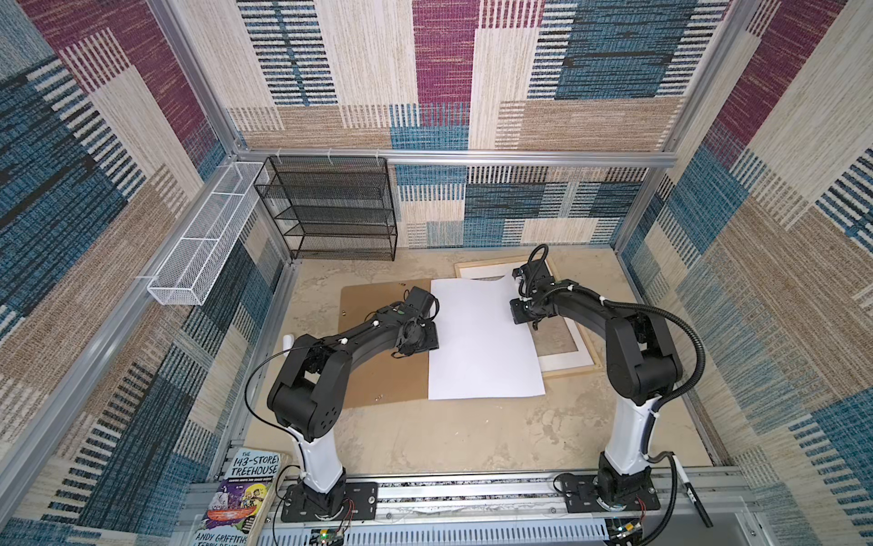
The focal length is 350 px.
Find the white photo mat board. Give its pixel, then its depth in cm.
(550, 362), 97.1 cm
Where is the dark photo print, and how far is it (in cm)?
(481, 353), 95.7 cm
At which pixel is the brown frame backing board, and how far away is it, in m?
(361, 298), 1.131 m
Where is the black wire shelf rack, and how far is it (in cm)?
(326, 207), 112.6 cm
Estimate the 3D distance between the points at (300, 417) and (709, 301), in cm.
95.7
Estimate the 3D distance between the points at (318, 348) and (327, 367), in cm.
4.8
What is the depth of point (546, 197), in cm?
113.1
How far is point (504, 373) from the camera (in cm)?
93.4
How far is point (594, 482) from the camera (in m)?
0.762
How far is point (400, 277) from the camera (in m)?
1.177
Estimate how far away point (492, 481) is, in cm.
78.5
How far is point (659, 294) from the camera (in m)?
1.055
